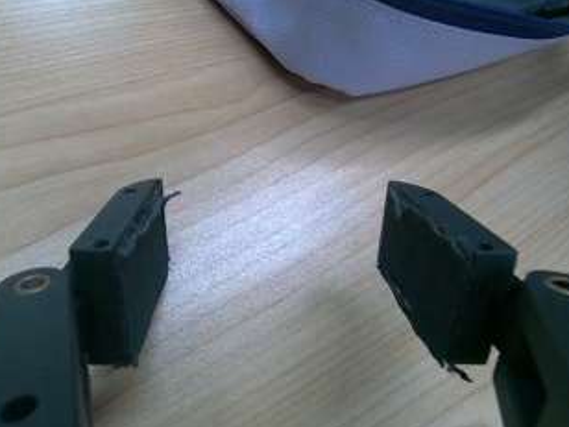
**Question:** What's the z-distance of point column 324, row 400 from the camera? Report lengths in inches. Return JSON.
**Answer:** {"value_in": 3.9}

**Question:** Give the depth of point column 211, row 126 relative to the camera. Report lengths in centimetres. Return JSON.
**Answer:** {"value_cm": 13.1}

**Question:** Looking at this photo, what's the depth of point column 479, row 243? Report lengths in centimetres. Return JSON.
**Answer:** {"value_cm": 6.7}

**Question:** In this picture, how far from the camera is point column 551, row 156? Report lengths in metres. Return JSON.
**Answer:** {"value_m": 0.180}

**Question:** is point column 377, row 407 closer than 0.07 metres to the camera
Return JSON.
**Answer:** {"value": false}

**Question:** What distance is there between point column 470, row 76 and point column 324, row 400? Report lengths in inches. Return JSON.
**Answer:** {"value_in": 6.4}

